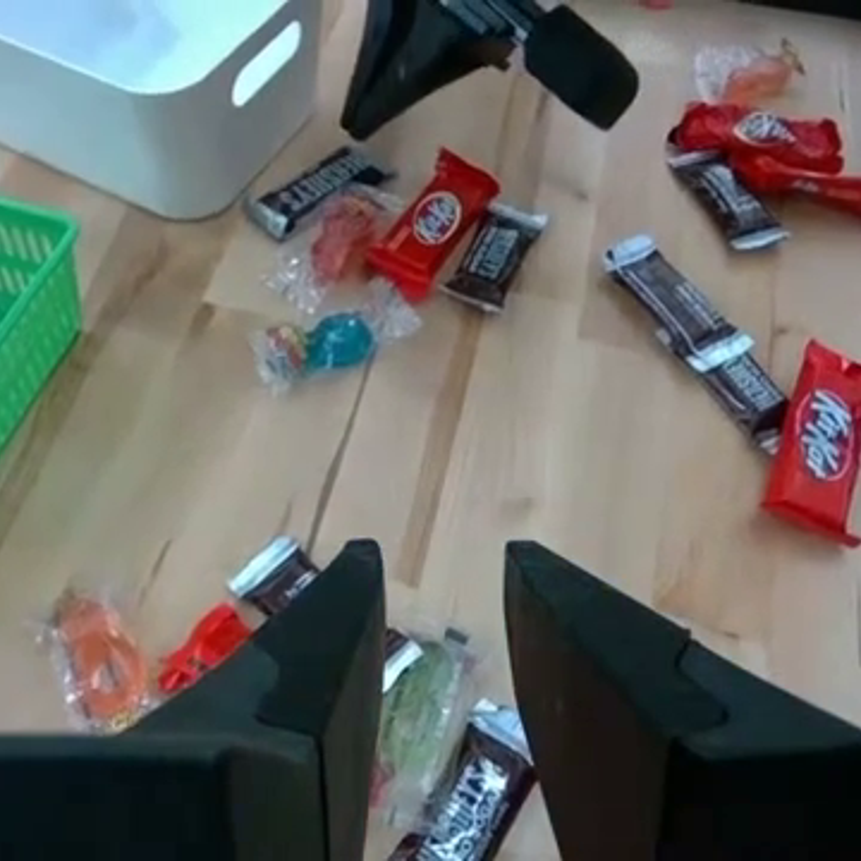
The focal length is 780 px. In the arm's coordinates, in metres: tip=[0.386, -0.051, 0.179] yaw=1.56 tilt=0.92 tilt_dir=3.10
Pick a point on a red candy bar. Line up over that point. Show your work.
Red candy bar: pixel (407, 254)
Spot straight below the gripper: (384, 784)
Error right in the picture ≈ 0.012 m
Error up in the picture ≈ 0.229 m
Picture right, in the arm's axes = (cos(yaw), sin(yaw)) = (cos(1.56), sin(1.56)) = (0.011, 1.000)
Picture up, in the arm's axes = (-sin(yaw), cos(yaw)) = (-1.000, 0.011)
Move = error right × picture right + error up × picture up = 0.012 × (0.011, 1.000) + 0.229 × (-1.000, 0.011) = (-0.229, 0.015) m
Goal = tip + move = (0.386, -0.051) + (-0.229, 0.015) = (0.157, -0.036) m
Distance to move = √((-0.229)² + 0.015²) = 0.229 m
Lined up already (within 0.02 m)? 0.229 ≥ 0.02, so no
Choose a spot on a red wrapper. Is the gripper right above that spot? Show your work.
Red wrapper: pixel (816, 465)
Spot straight below the gripper: (384, 784)
Error right in the picture ≈ 0.175 m
Error up in the picture ≈ 0.117 m
Picture right, in the arm's axes = (cos(yaw), sin(yaw)) = (cos(1.56), sin(1.56)) = (0.011, 1.000)
Picture up, in the arm's axes = (-sin(yaw), cos(yaw)) = (-1.000, 0.011)
Move = error right × picture right + error up × picture up = 0.175 × (0.011, 1.000) + 0.117 × (-1.000, 0.011) = (-0.115, 0.176) m
Goal = tip + move = (0.386, -0.051) + (-0.115, 0.176) = (0.271, 0.125) m
Distance to move = √((-0.115)² + 0.176²) = 0.210 m
Lined up (within 0.02 m)? 0.210 ≥ 0.02, so no
